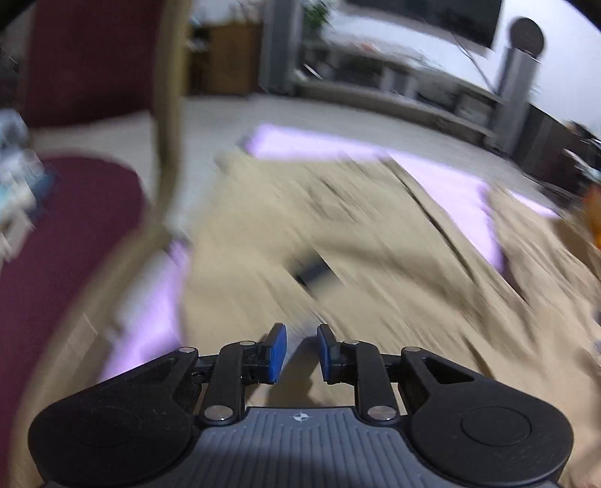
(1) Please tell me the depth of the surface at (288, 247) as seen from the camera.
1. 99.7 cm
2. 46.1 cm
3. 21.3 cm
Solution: 3. 21.3 cm
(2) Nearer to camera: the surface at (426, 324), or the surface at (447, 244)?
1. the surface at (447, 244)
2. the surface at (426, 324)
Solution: 2. the surface at (426, 324)
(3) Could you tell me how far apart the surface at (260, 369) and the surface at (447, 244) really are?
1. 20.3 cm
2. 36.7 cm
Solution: 1. 20.3 cm
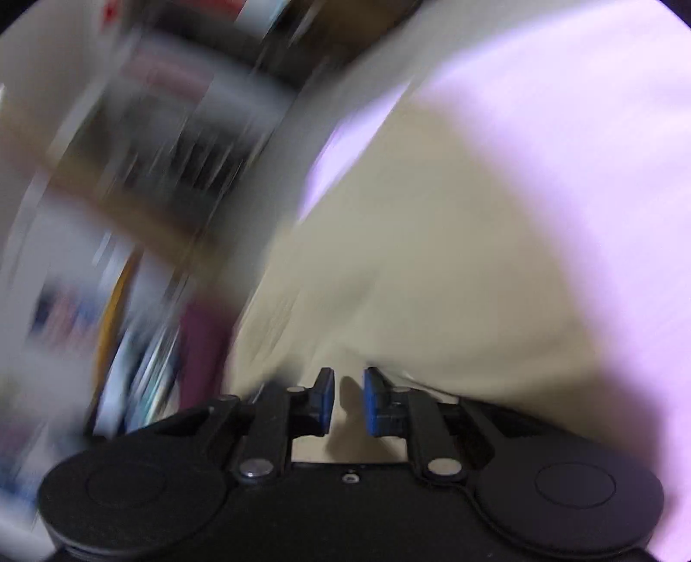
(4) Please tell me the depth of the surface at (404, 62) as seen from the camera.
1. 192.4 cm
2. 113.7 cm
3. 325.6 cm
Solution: 2. 113.7 cm
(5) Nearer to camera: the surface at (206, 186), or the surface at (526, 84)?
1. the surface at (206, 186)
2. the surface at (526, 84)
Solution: 2. the surface at (526, 84)
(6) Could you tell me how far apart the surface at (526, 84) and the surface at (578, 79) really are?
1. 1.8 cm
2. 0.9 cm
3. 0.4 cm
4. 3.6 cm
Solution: 4. 3.6 cm
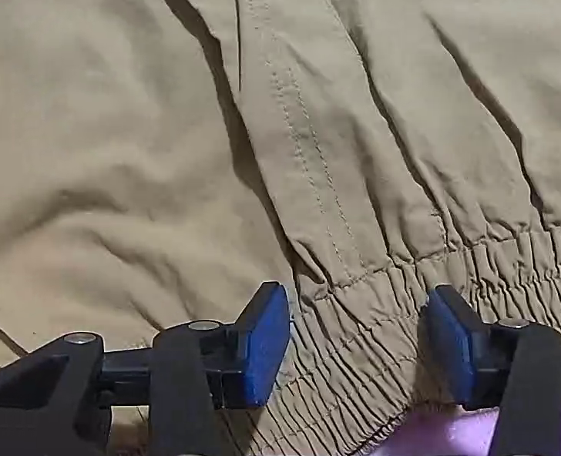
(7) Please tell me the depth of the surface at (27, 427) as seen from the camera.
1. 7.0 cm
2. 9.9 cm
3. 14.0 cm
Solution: 1. 7.0 cm
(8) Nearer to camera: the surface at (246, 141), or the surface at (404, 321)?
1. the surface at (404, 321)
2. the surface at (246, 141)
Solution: 1. the surface at (404, 321)
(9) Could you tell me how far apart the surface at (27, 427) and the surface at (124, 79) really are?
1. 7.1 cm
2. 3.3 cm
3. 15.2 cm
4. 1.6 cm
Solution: 3. 15.2 cm
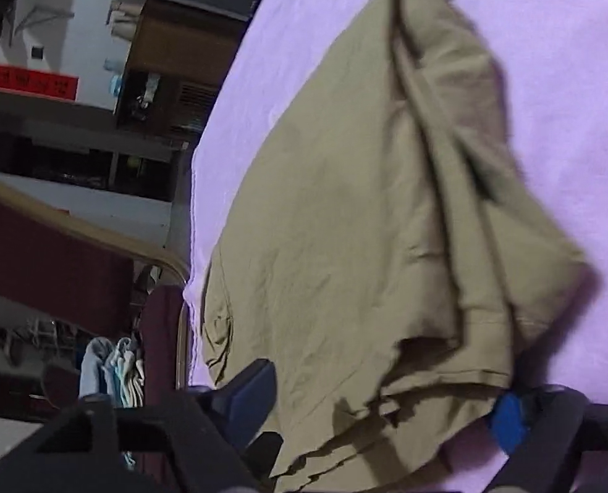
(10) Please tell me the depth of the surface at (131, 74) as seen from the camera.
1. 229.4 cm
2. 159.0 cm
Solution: 1. 229.4 cm
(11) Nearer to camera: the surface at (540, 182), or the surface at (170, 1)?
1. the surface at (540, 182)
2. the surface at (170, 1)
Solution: 1. the surface at (540, 182)
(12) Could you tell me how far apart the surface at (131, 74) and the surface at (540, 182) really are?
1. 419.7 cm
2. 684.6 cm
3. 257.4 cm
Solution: 3. 257.4 cm
